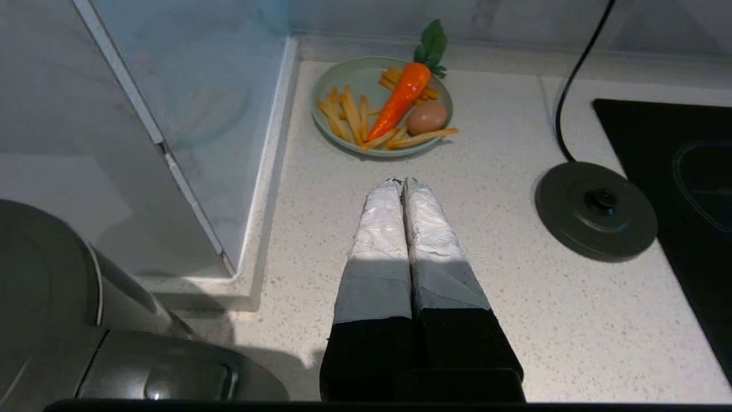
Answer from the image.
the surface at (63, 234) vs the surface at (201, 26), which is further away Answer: the surface at (201, 26)
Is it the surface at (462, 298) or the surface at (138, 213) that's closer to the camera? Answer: the surface at (462, 298)
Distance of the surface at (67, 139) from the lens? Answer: about 19.2 cm
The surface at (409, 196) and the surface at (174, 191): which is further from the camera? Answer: the surface at (174, 191)
